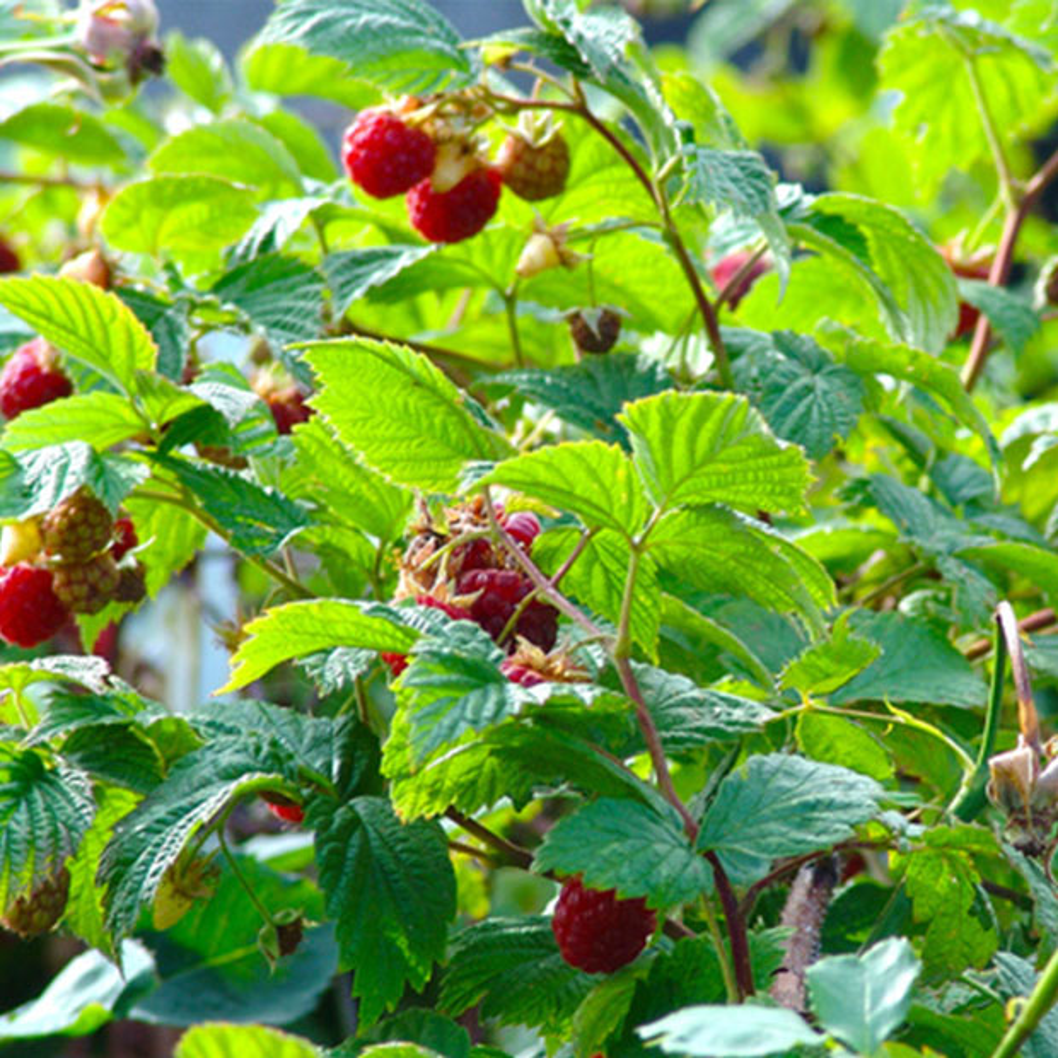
From the lens, the ripe raspberry at x=599, y=927 is about 462 millimeters away.
The green leaf at x=383, y=896 has a depth from the camera of 488 millimeters.
The photo places the raspberry cluster at x=447, y=166 at a depth of 568 millimeters.
The green stem at x=992, y=726 has a depth from the camera of 438 millimeters.
Side to side, the width of the ripe raspberry at x=599, y=927 is about 19 millimeters.
The real-world distance between the raspberry cluster at x=447, y=166 and the green leaf at x=383, y=896 is approximately 180 millimeters.
